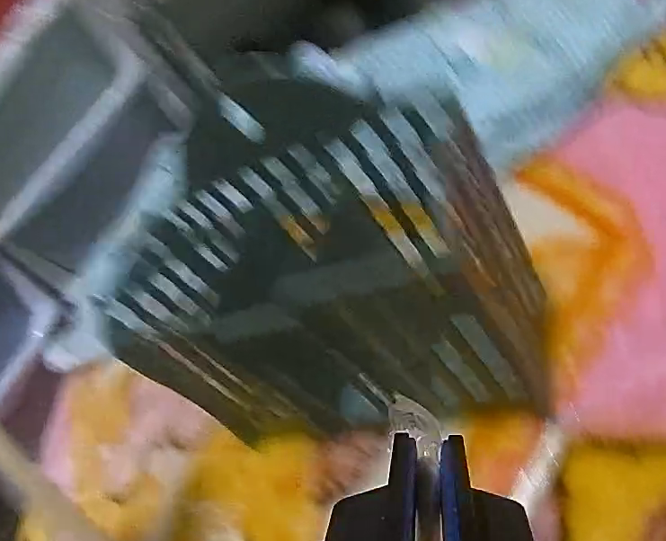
Depth comparison of the spot at pixel (637, 39) and the spot at pixel (297, 528): the farther is the spot at pixel (637, 39).
The spot at pixel (0, 42) appears at a camera distance of 0.60 m.
Between the spot at pixel (217, 194) and the spot at pixel (574, 11), the lens is nearest to the spot at pixel (217, 194).
